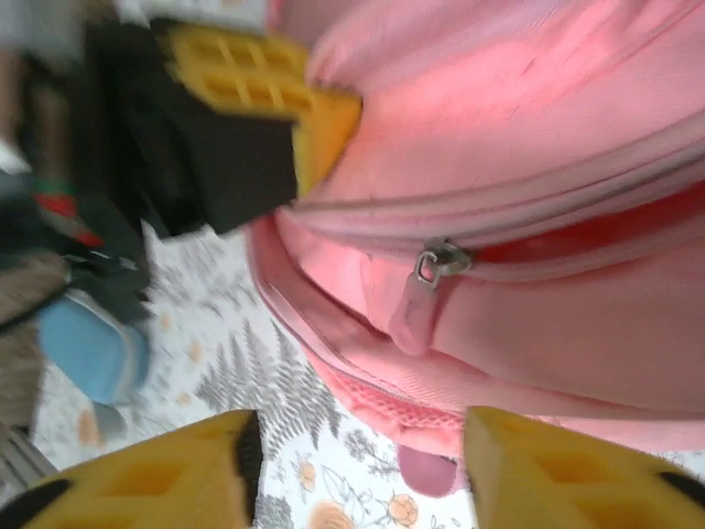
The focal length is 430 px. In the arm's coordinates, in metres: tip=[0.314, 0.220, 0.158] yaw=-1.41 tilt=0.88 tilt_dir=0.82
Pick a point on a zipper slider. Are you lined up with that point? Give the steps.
Zipper slider: pixel (442, 259)
Going straight down, the gripper lands at: (468, 403)
Offset right in the picture ≈ 0.004 m
Offset up in the picture ≈ 0.044 m
Picture right, in the arm's axes = (cos(yaw), sin(yaw)) = (cos(-1.41), sin(-1.41)) = (0.160, -0.987)
Picture up, in the arm's axes = (-sin(yaw), cos(yaw)) = (0.987, 0.160)
Move = offset right × picture right + offset up × picture up = 0.004 × (0.160, -0.987) + 0.044 × (0.987, 0.160) = (0.044, 0.003) m
Goal = tip + move = (0.314, 0.220) + (0.044, 0.003) = (0.358, 0.223) m
Length of the move = √(0.044² + 0.003²) = 0.044 m
Lined up (within 0.02 m)? 0.044 ≥ 0.02, so no
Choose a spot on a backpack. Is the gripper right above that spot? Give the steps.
Backpack: pixel (498, 248)
Going straight down, the gripper lands at: (468, 403)
Offset right in the picture ≈ 0.020 m
Offset up in the picture ≈ 0.046 m
Picture right, in the arm's axes = (cos(yaw), sin(yaw)) = (cos(-1.41), sin(-1.41)) = (0.160, -0.987)
Picture up, in the arm's axes = (-sin(yaw), cos(yaw)) = (0.987, 0.160)
Move = offset right × picture right + offset up × picture up = 0.020 × (0.160, -0.987) + 0.046 × (0.987, 0.160) = (0.049, -0.012) m
Goal = tip + move = (0.314, 0.220) + (0.049, -0.012) = (0.363, 0.208) m
Length of the move = √(0.049² + (-0.012)²) = 0.050 m
Lined up (within 0.02 m)? 0.050 ≥ 0.02, so no
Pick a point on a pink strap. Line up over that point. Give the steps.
Pink strap: pixel (434, 476)
Going straight down, the gripper lands at: (468, 403)
Offset right in the picture ≈ -0.057 m
Offset up in the picture ≈ -0.047 m
Picture right, in the arm's axes = (cos(yaw), sin(yaw)) = (cos(-1.41), sin(-1.41)) = (0.160, -0.987)
Picture up, in the arm's axes = (-sin(yaw), cos(yaw)) = (0.987, 0.160)
Move = offset right × picture right + offset up × picture up = -0.057 × (0.160, -0.987) + (-0.047) × (0.987, 0.160) = (-0.056, 0.049) m
Goal = tip + move = (0.314, 0.220) + (-0.056, 0.049) = (0.258, 0.269) m
Length of the move = √((-0.056)² + 0.049²) = 0.074 m
Lined up to begin with (within 0.02 m)? 0.074 ≥ 0.02, so no
